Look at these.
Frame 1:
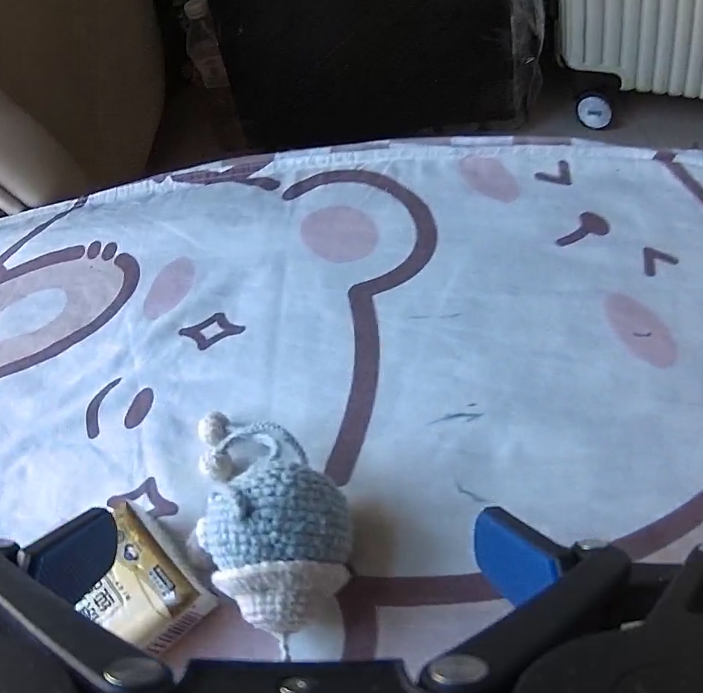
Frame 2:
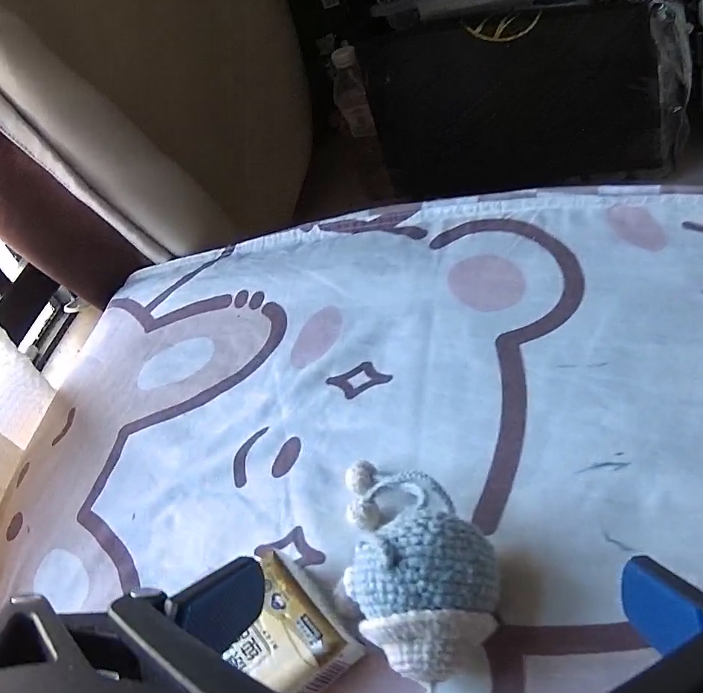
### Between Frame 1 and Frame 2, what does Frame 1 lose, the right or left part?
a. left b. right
a. left

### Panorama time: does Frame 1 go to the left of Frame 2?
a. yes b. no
b. no

